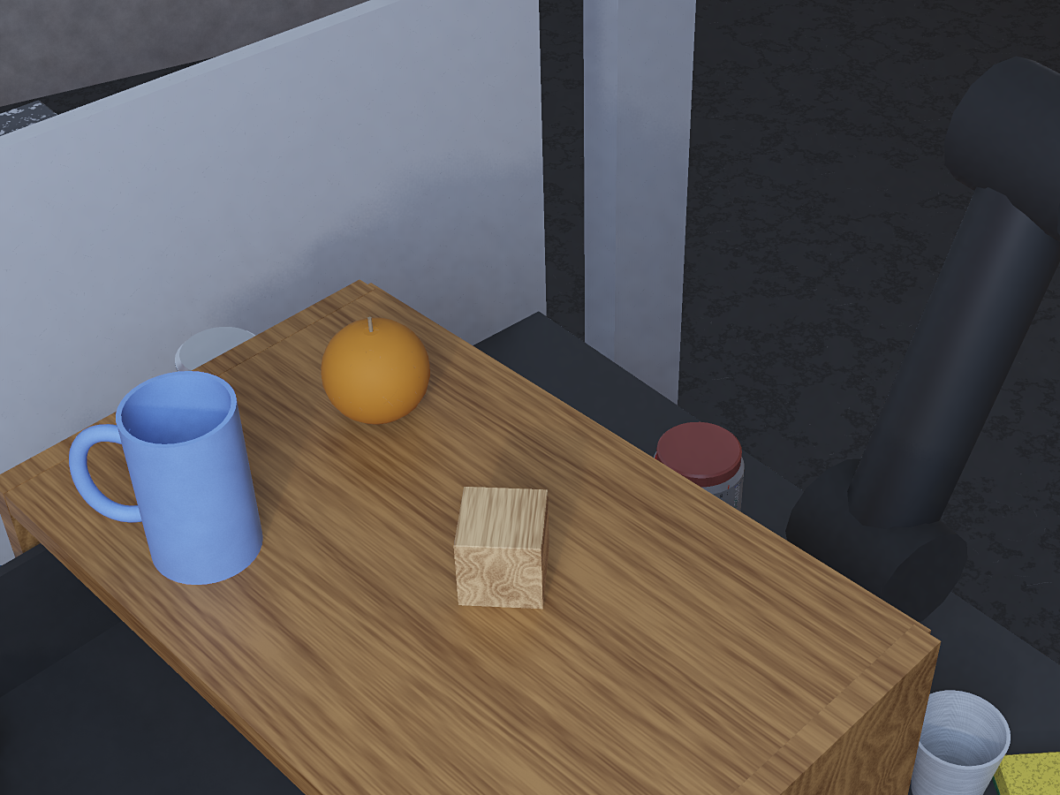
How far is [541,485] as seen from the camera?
3.096 ft

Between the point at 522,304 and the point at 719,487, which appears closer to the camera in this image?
the point at 719,487

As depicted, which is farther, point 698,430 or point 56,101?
point 56,101

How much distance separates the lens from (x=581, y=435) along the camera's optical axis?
979mm

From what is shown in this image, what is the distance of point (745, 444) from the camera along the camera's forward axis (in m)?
2.972

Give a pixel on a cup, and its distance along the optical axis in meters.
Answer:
(958,742), 1.280 meters

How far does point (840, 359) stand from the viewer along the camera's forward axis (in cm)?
317.1

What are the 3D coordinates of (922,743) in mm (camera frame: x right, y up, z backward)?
(328, -289, -1275)

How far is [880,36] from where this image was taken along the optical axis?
429.1cm

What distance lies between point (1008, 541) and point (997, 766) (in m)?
1.613

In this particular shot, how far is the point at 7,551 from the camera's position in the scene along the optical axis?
146.6cm

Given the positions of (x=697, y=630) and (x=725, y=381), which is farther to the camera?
(x=725, y=381)

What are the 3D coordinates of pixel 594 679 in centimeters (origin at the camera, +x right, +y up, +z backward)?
(3.5, -15.2, -82.4)

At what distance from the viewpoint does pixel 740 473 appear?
1403 mm

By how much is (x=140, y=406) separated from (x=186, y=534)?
7.7 cm

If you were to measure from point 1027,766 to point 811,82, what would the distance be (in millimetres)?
3078

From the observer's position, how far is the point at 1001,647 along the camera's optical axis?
4.588 ft

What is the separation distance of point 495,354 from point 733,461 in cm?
44.4

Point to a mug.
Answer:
(181, 479)
